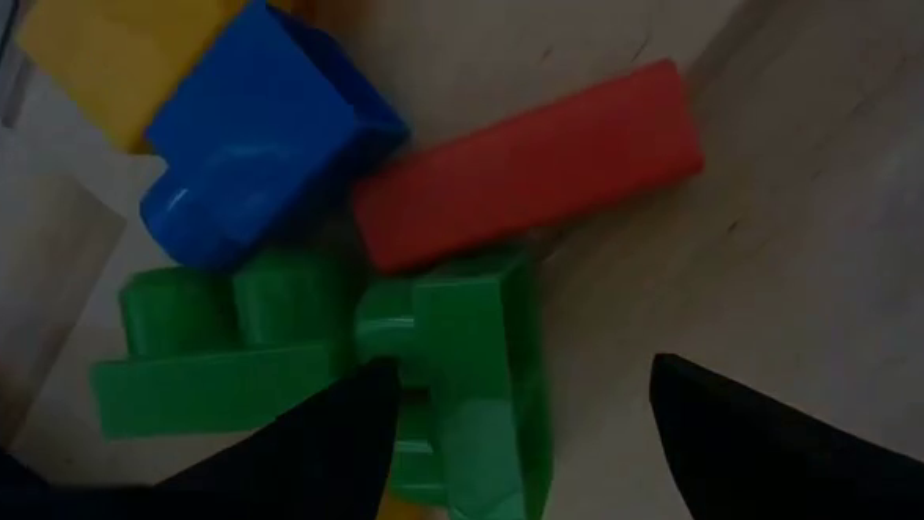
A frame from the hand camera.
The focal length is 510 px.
Question: Which way should the gripper move sideways to back away from the green block at [239, 346], right or left, from the camera's view?
Answer: Right

Question: Numbering the items starting from the image's left edge, which gets number 1, the green block at [239, 346] or the small green plastic brick at [453, 321]?
Answer: The green block

